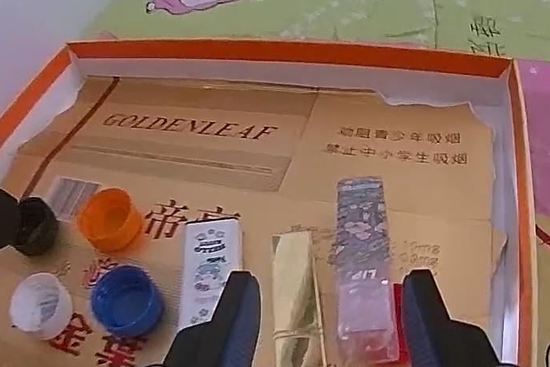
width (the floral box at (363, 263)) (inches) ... 0.8
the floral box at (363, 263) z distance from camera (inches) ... 6.8
